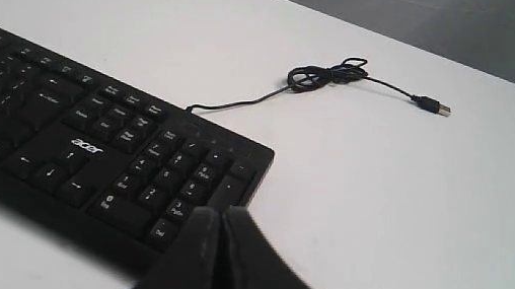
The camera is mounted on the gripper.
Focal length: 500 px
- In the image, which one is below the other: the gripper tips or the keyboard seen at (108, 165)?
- the gripper tips
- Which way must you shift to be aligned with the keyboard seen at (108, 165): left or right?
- left
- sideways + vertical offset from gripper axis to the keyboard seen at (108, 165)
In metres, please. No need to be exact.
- 0.07 metres left, 0.06 metres down
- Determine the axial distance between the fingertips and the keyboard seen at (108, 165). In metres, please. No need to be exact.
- ~0.20 metres
